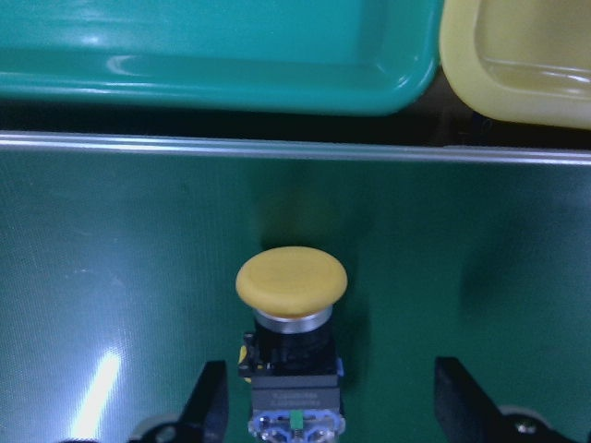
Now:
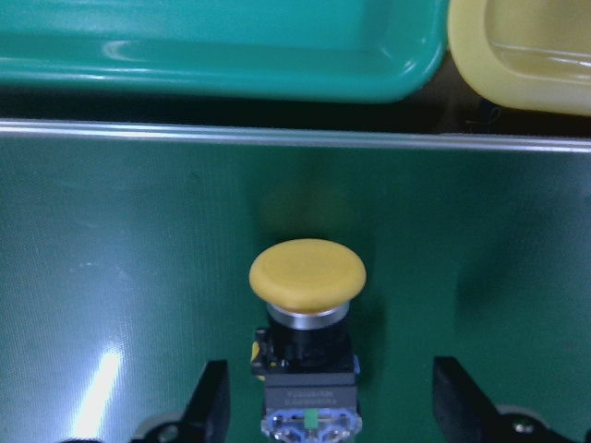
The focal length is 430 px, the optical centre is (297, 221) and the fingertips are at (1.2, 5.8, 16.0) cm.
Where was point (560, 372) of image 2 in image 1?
[553, 371]
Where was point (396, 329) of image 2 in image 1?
[380, 332]
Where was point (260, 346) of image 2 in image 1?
[248, 349]
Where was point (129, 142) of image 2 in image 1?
[122, 154]
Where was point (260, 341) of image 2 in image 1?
[248, 345]
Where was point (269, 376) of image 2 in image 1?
[255, 378]
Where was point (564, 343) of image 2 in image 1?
[560, 343]
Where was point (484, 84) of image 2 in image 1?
[475, 98]
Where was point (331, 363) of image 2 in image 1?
[314, 365]
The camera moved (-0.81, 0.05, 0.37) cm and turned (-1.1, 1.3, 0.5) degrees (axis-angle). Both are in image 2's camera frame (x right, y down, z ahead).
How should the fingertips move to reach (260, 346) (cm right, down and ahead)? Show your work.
In image 1: (248, 349)
Lens distortion: small
With the camera's turn undone = (248, 349) rotated by (1.1, -1.3, -0.5) degrees = (239, 341)
Shift in x = 239 − 260 = -21 px
Pixels from centre = 239 − 297 = -58 px
Depth = (focal length × move right − pixels from centre × move ahead) / shift = (430 × (-0.81) − (-58) × 0.37) / (-21) = (-348.3 − (-21.46)) / (-21) = -326.84 / (-21) = 15.6 cm
Right of the camera = (x − centre x) × depth / focal length = (260 − 297) × 15.6 / 430 = -1.3 cm
Down from the camera = (y − centre y) × depth / focal length = (346 − 221) × 15.6 / 430 = 4.5 cm
From the fingertips = (right, down, depth) − fingertips = (-1.3, 4.5, 15.6) − (1.2, 5.8, 16.0) = (-2.5, -1.3, -0.4) cm
If I closed now, would that point be between the fingertips? maybe
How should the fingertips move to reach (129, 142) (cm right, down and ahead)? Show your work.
In image 1: (122, 154)
Lens distortion: small
With the camera's turn undone = (122, 154) rotated by (1.1, -1.3, -0.5) degrees = (109, 146)
Shift in x = 109 − 129 = -20 px
Pixels from centre = 109 − 297 = -188 px
Depth = (focal length × move right − pixels from centre × move ahead) / shift = (430 × (-0.81) − (-188) × 0.37) / (-20) = (-348.3 − (-69.56)) / (-20) = -278.74 / (-20) = 13.9 cm
Right of the camera = (x − centre x) × depth / focal length = (129 − 297) × 13.9 / 430 = -5.4 cm
Down from the camera = (y − centre y) × depth / focal length = (142 − 221) × 13.9 / 430 = -2.6 cm
From the fingertips = (right, down, depth) − fingertips = (-5.4, -2.6, 13.9) − (1.2, 5.8, 16.0) = (-6.6, -8.4, -2.1) cm
If I closed now, would that point be between the fingertips? no
